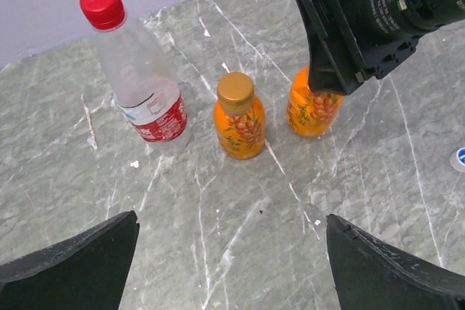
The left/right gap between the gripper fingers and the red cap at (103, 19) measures 110 mm to the left.
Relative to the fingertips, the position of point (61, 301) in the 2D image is lower.
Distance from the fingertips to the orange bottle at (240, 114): 236 mm.
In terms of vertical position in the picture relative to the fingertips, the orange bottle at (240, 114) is further up.
